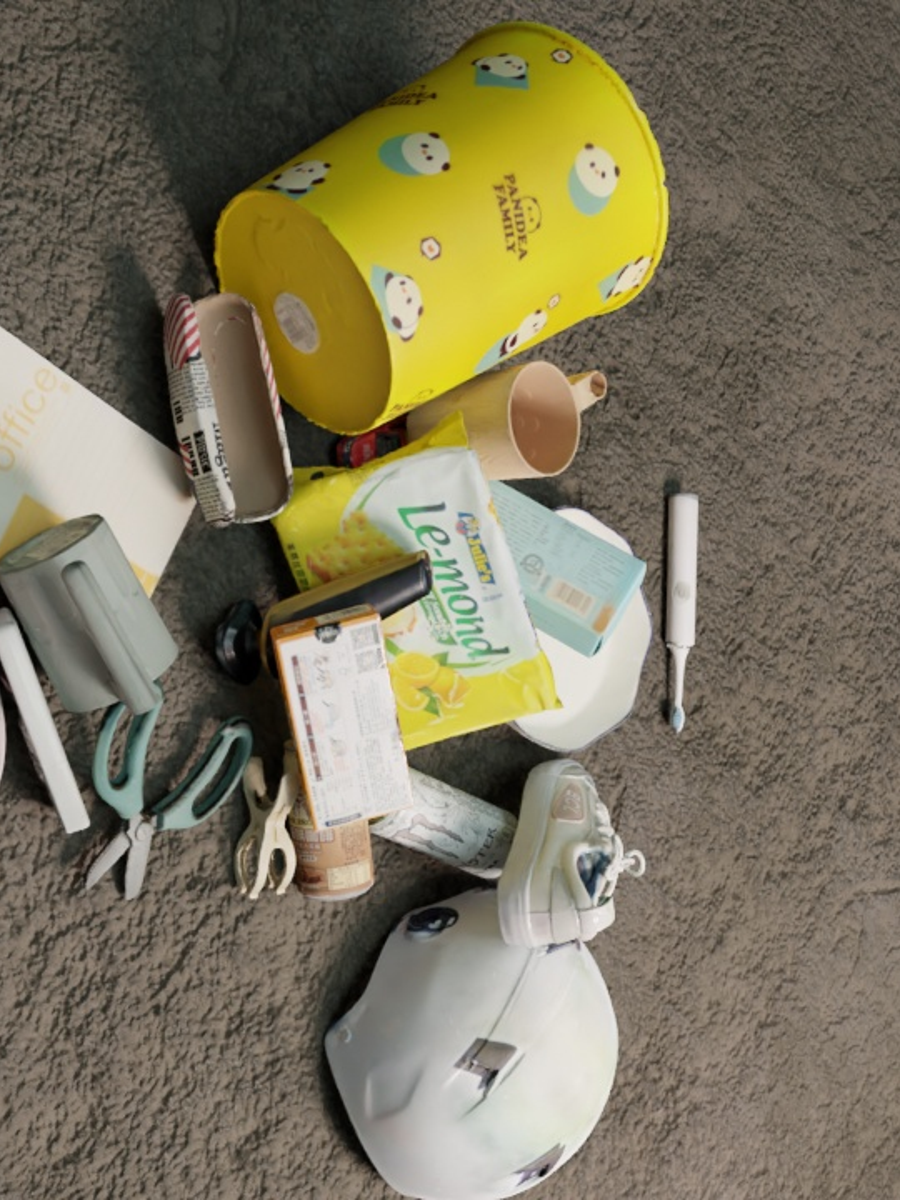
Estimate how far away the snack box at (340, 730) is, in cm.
107.3
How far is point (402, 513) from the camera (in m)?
1.107
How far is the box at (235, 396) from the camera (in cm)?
105.3
